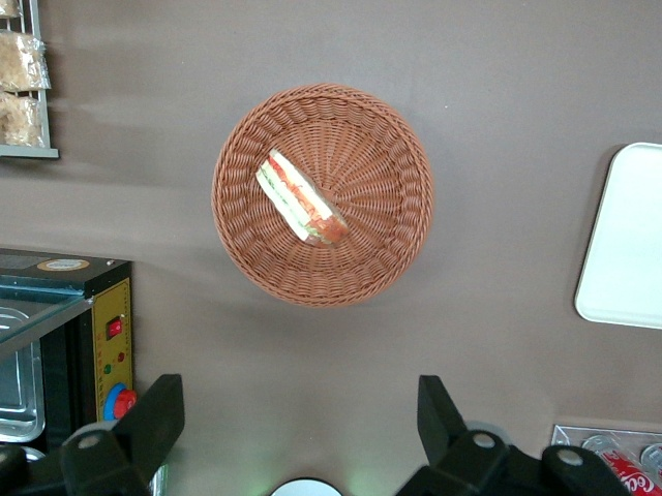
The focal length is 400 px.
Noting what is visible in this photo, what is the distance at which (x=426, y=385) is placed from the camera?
136 mm

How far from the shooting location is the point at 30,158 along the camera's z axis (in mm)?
583

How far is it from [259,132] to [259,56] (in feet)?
0.358

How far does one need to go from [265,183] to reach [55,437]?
0.430 meters

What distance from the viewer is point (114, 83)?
1.831 feet

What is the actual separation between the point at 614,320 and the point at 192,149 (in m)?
0.680

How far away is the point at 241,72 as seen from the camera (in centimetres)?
55.2

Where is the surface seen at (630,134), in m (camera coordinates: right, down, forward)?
(0.414, -0.165, 0.556)

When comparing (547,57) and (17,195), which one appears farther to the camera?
(17,195)

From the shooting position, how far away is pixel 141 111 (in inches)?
22.27

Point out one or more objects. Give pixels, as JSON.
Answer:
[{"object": "basket", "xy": [323, 194]}]

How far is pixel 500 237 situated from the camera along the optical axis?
59.2cm

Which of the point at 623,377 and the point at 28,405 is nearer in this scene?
the point at 28,405

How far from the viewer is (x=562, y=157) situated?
0.565m

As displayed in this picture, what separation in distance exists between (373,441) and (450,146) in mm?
490

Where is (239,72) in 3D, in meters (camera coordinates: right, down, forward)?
(-0.130, -0.250, 0.552)

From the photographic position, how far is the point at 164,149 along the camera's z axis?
576 millimetres

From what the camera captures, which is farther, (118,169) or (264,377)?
(264,377)
